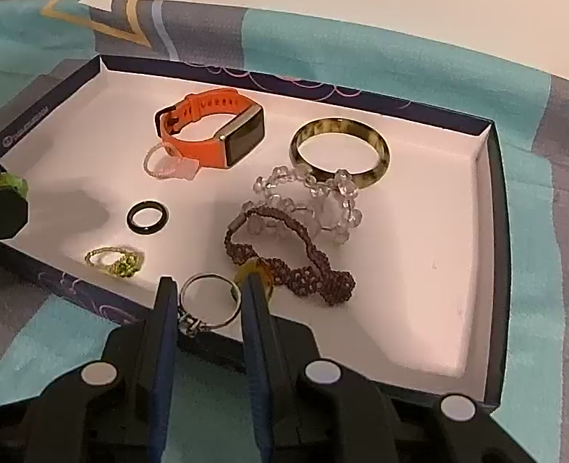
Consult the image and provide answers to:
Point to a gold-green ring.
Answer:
(116,259)

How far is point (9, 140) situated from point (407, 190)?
25.4 centimetres

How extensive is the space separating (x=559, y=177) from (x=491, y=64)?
101 millimetres

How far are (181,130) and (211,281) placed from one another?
0.415 feet

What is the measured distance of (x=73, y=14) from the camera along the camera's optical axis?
0.38m

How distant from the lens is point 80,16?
1.238ft

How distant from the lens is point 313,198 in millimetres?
241

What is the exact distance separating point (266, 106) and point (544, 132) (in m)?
0.22

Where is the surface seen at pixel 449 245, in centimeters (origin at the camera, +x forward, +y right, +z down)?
(22.9, 9.0, 0.9)

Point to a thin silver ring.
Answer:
(210,302)

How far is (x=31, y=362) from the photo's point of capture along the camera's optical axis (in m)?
0.17

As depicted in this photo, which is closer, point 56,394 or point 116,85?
point 56,394

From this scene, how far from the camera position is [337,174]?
24.0 centimetres

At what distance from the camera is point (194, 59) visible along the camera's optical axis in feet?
1.23

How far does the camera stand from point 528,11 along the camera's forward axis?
267mm

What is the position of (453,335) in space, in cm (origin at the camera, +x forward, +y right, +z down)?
(19.4, 8.0, 5.0)

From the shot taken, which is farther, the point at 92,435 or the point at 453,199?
the point at 453,199

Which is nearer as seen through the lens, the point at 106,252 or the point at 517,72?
the point at 106,252

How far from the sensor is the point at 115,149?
272mm
